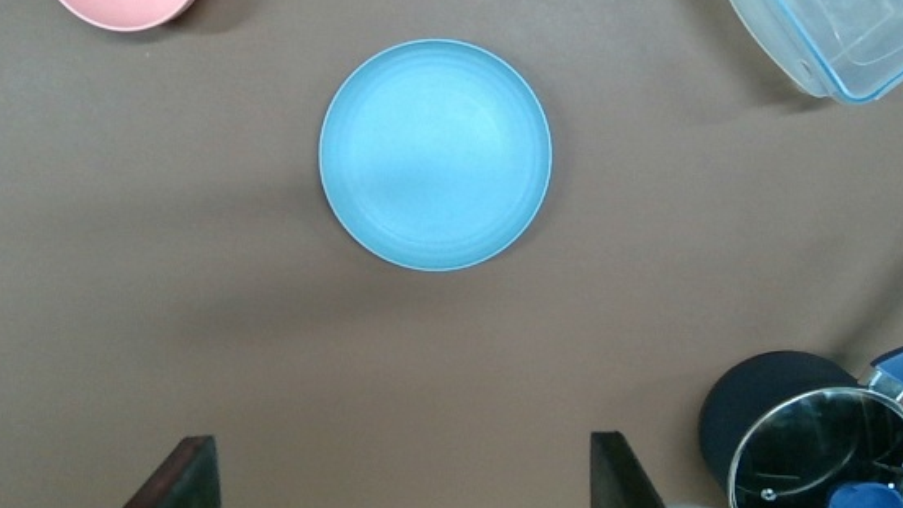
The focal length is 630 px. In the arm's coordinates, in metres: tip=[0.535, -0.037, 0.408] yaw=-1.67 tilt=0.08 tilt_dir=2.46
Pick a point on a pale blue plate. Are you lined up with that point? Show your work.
Pale blue plate: at (435, 134)
Going straight down, the gripper lands at: (451, 194)
Offset right in the picture: about -0.013 m
Offset up in the picture: about 0.054 m
Picture right, in the arm's axes = (cos(yaw), sin(yaw)) = (cos(-1.67), sin(-1.67)) = (-0.099, -0.995)
Picture up, in the arm's axes = (-sin(yaw), cos(yaw)) = (0.995, -0.099)
Move = offset right * picture right + offset up * picture up = -0.013 * (-0.099, -0.995) + 0.054 * (0.995, -0.099) = (0.055, 0.008) m
Target = tip + move = (0.535, -0.037) + (0.055, 0.008) = (0.590, -0.029) m
Length of the move = sqrt(0.055^2 + 0.008^2) = 0.056 m
Lined up (within 0.02 m)? 0.056 >= 0.02, so no
